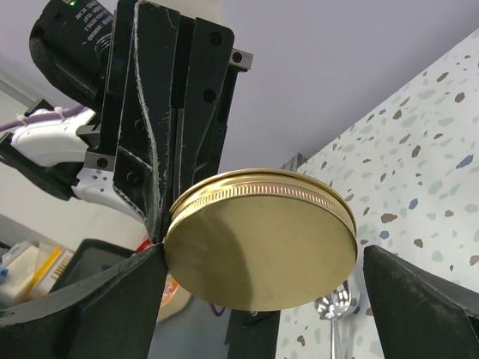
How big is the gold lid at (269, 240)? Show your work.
Real size ≈ 7.2 cm
Opposite edges: (166, 240), (354, 240)
Apparent size = 354 − 166 = 188 px
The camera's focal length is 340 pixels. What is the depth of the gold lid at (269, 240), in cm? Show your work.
Depth = focal length × real size ÷ apparent size = 340 × 7.2 ÷ 188 = 13.0 cm
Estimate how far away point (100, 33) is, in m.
0.23
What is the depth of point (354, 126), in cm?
64.6
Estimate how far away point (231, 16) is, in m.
0.57
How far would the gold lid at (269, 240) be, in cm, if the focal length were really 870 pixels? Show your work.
Depth = focal length × real size ÷ apparent size = 870 × 7.2 ÷ 188 = 33.3 cm
